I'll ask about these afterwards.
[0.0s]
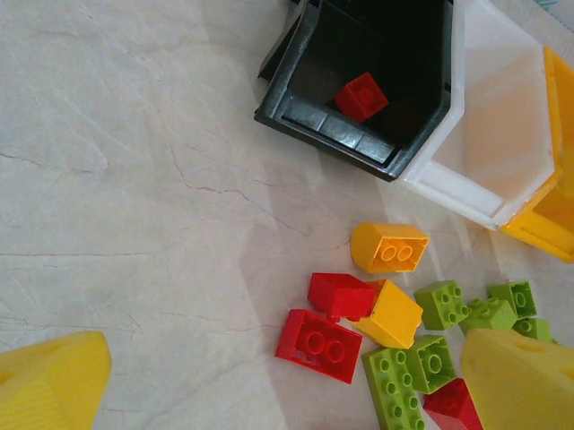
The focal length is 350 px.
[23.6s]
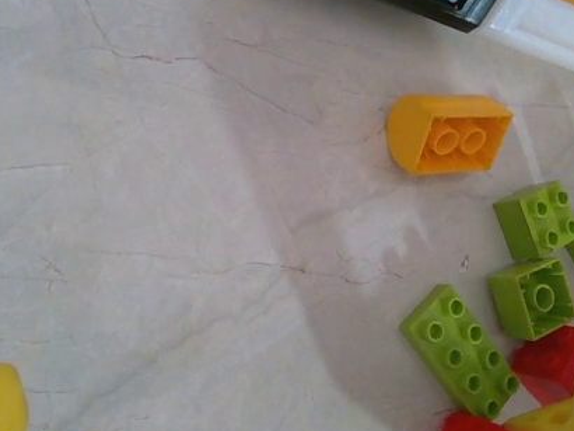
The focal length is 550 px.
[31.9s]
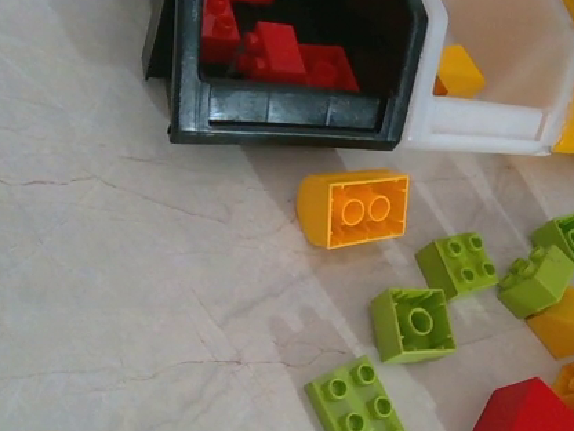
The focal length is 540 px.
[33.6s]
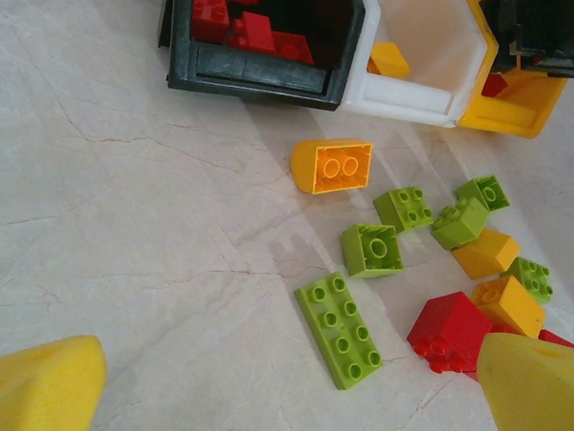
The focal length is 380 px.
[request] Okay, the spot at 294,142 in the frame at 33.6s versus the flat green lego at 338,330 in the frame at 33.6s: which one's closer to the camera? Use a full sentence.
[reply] Looking at the spot at 294,142 in the frame at 33.6s and the flat green lego at 338,330 in the frame at 33.6s, what sits nearer the lens is the flat green lego at 338,330 in the frame at 33.6s.
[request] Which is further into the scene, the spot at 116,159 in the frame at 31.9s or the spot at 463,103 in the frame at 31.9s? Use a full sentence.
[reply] Comparing how far the spot at 116,159 in the frame at 31.9s and the spot at 463,103 in the frame at 31.9s are from the camera, the farther is the spot at 463,103 in the frame at 31.9s.
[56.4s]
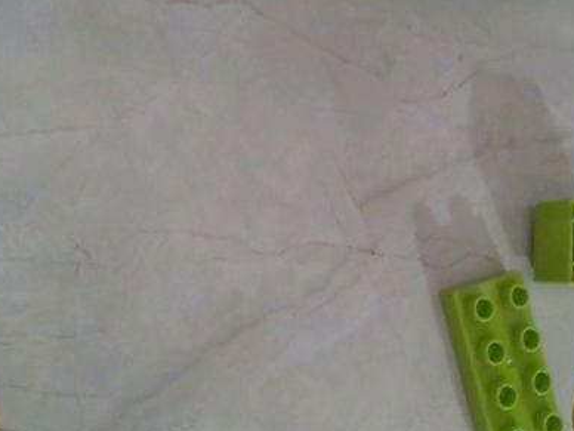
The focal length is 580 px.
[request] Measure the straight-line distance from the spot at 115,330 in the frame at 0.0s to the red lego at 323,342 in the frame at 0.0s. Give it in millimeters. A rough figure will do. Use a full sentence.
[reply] The distance from the spot at 115,330 in the frame at 0.0s to the red lego at 323,342 in the frame at 0.0s is 121 mm.
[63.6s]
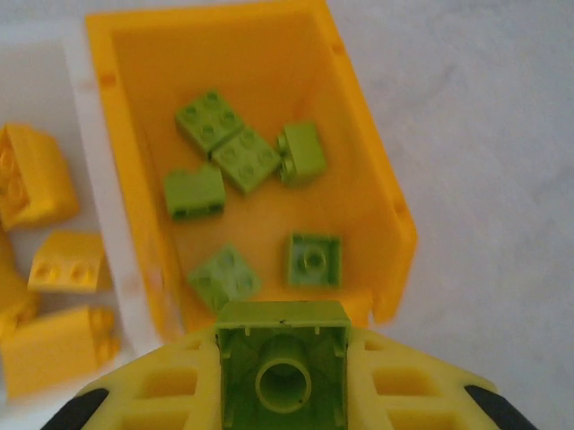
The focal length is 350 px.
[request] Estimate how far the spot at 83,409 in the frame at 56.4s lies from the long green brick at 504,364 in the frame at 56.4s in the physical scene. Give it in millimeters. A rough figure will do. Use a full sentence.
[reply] The estimated distance from the spot at 83,409 in the frame at 56.4s to the long green brick at 504,364 in the frame at 56.4s is 146 mm.
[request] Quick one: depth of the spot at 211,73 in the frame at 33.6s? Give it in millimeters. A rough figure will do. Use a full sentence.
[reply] The spot at 211,73 in the frame at 33.6s sits 230 mm from the camera.
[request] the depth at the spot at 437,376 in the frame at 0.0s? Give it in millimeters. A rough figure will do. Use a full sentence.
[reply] The estimated depth of the spot at 437,376 in the frame at 0.0s from the camera is 257 mm.
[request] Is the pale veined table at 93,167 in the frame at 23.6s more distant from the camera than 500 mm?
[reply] No
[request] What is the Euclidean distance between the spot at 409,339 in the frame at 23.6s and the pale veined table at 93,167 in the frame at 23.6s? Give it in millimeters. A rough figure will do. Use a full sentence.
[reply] From the spot at 409,339 in the frame at 23.6s to the pale veined table at 93,167 in the frame at 23.6s it is 158 mm.
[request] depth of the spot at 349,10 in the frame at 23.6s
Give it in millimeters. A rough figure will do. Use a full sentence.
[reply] From the lens, the spot at 349,10 in the frame at 23.6s is about 266 mm away.
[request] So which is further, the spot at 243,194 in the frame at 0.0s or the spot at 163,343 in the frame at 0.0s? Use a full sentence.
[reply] Checking the spot at 243,194 in the frame at 0.0s against the spot at 163,343 in the frame at 0.0s, the farther from the camera turns out to be the spot at 243,194 in the frame at 0.0s.
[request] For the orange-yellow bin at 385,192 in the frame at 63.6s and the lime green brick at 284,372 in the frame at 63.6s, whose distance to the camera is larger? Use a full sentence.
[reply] Of the orange-yellow bin at 385,192 in the frame at 63.6s and the lime green brick at 284,372 in the frame at 63.6s, the more distant from the viewpoint is the orange-yellow bin.
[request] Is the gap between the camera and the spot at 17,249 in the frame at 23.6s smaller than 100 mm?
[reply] No
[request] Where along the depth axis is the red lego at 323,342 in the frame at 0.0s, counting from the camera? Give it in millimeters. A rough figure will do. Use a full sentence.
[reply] The red lego at 323,342 in the frame at 0.0s has a depth from the camera of 219 mm.
